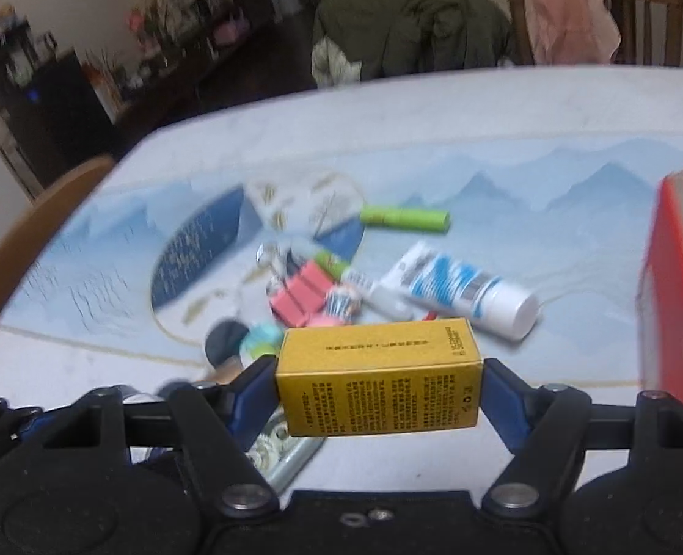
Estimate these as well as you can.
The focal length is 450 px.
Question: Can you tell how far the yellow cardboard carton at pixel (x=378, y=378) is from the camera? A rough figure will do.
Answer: 0.13 meters

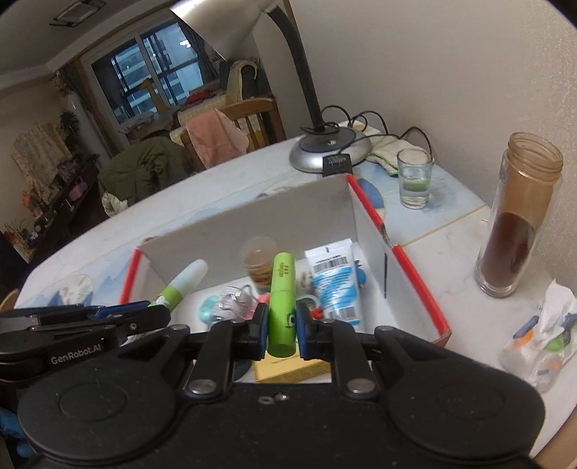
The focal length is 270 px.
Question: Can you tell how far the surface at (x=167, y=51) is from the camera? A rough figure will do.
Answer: 3.44 meters

